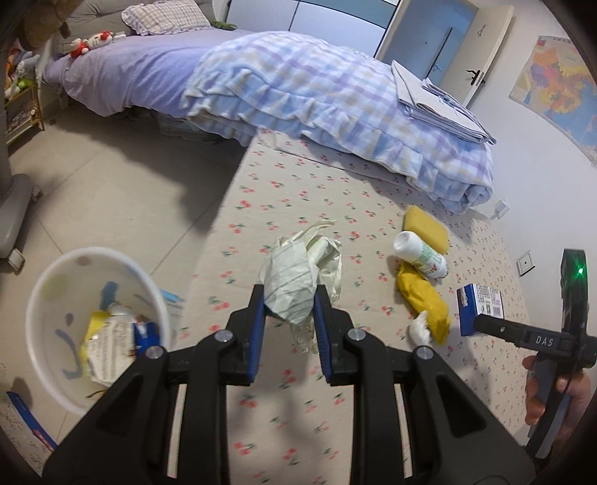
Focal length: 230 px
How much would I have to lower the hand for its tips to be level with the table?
3.5 inches
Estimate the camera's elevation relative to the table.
8.2 inches
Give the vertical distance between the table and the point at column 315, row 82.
4.4 inches
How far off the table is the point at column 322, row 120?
2.6 inches
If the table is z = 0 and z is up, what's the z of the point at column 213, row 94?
1.5 inches
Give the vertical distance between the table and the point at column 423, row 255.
1.6 inches
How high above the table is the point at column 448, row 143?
5.4 inches
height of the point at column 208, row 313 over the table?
0.0 inches
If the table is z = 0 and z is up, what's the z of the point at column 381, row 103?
5.1 inches
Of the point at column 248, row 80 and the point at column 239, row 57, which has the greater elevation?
the point at column 239, row 57
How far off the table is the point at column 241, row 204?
0.0 inches
